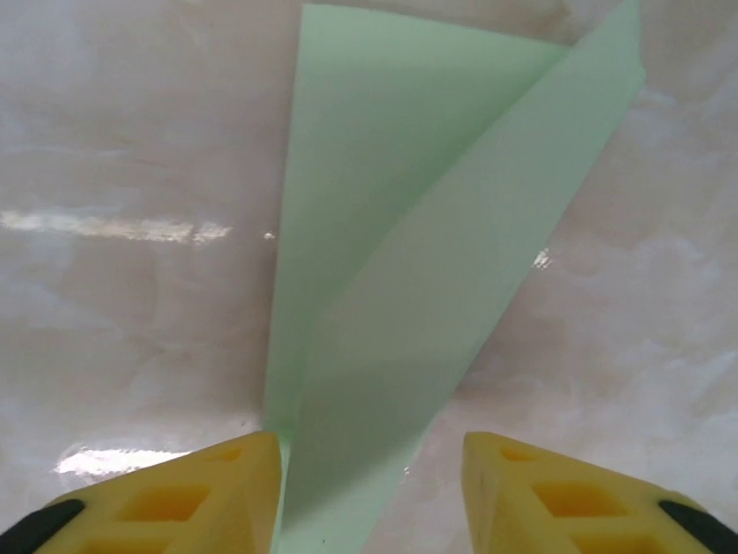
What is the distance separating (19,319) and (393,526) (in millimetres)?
108

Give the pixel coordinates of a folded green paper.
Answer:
[392, 266]

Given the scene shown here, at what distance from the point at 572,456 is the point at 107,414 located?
125mm

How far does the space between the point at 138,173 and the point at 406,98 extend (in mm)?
64

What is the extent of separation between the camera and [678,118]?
0.116m

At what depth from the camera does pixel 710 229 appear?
12.2 cm

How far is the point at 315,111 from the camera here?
0.343ft

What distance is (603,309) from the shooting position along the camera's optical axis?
0.401ft

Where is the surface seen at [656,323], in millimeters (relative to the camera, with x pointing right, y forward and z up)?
(80, 125, -12)

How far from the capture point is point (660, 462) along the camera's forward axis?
0.132m

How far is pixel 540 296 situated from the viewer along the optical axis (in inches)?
4.69

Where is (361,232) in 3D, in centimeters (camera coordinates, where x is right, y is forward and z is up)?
(-0.2, 11.0, 1.2)

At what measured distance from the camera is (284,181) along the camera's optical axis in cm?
10.7

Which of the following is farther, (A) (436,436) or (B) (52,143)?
(A) (436,436)

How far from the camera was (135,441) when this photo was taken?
0.369 feet

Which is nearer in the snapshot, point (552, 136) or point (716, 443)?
point (552, 136)

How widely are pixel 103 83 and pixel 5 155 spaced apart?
0.087 feet
